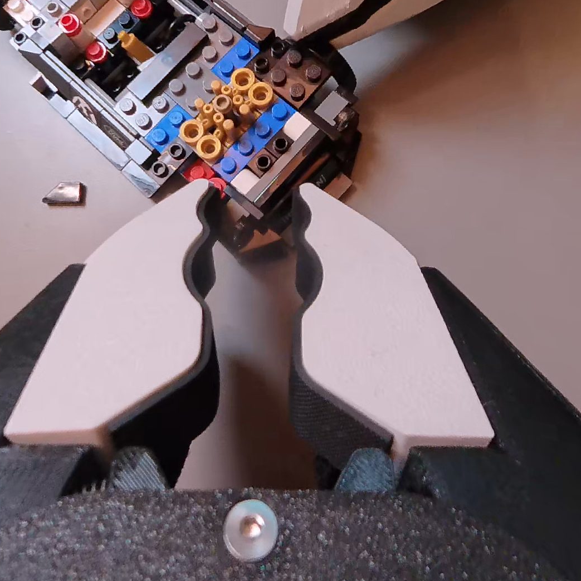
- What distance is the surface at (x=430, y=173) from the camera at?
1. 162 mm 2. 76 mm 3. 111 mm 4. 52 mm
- 1
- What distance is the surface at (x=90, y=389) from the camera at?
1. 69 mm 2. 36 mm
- 1
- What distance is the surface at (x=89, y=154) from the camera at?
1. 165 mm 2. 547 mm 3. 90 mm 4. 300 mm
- 1
